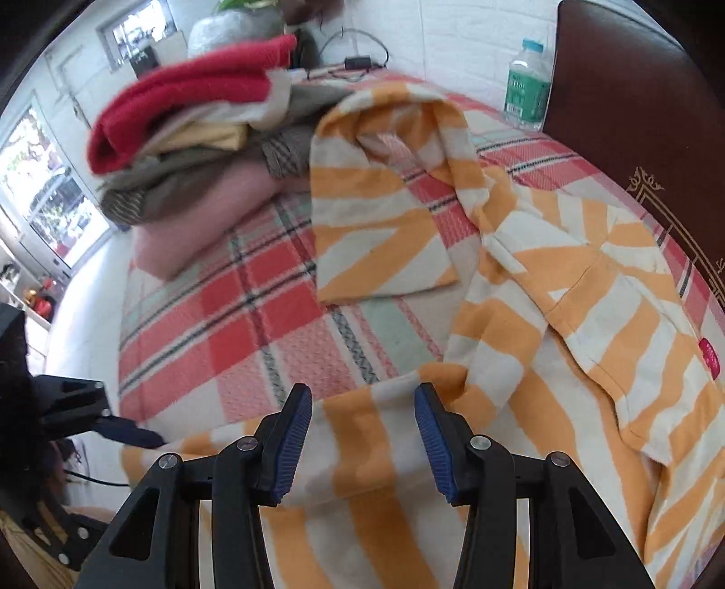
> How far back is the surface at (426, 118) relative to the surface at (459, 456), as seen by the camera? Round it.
about 11 cm
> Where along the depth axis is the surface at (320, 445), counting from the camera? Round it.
about 13 cm
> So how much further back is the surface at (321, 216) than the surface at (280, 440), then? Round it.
about 13 cm
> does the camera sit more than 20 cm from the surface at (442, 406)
no
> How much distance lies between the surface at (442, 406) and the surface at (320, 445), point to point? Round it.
about 7 cm
